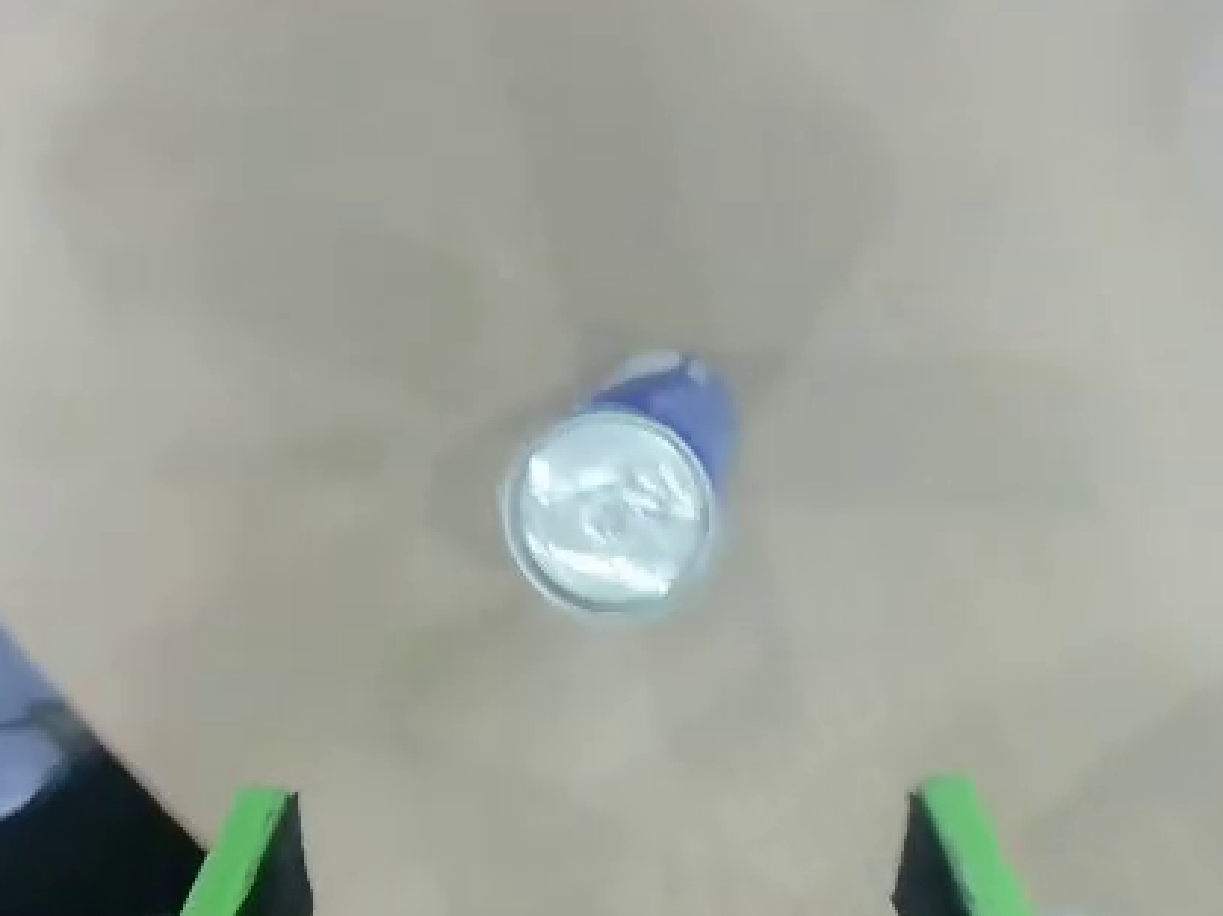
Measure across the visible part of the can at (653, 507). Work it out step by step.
Actual span ~ 4.9 cm
Endpoints: (564, 418), (708, 562)
Apparent span = sqrt((708 - 564)**2 + (562 - 418)**2) = 204 px
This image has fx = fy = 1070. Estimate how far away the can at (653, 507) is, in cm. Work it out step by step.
Distance from the camera = focal length * actual span / apparent span = 1070 * 4.9 / 204 = 25.7 cm
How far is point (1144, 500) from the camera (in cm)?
34.5
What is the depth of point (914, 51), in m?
0.327
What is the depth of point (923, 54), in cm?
32.6
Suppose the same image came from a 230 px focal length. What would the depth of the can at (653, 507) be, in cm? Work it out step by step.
Distance from the camera = focal length * actual span / apparent span = 230 * 4.9 / 204 = 5.5 cm
